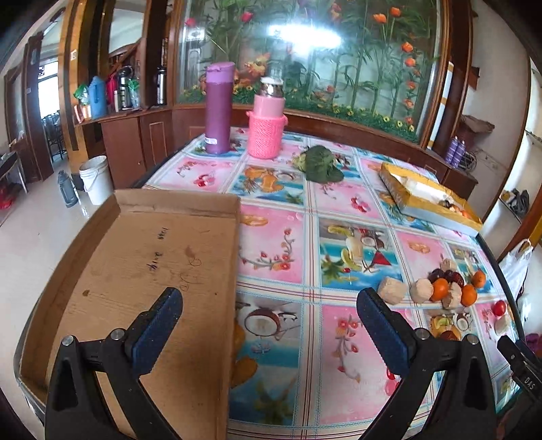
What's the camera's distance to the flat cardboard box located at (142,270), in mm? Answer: about 199 mm
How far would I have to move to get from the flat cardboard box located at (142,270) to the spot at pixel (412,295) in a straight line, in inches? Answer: about 12.9 in
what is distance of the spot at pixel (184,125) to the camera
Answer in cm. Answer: about 121.6 cm
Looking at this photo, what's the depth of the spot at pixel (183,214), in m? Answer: about 0.278 m
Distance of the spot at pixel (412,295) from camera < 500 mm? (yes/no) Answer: yes
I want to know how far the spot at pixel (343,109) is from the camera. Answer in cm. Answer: about 113.0 cm
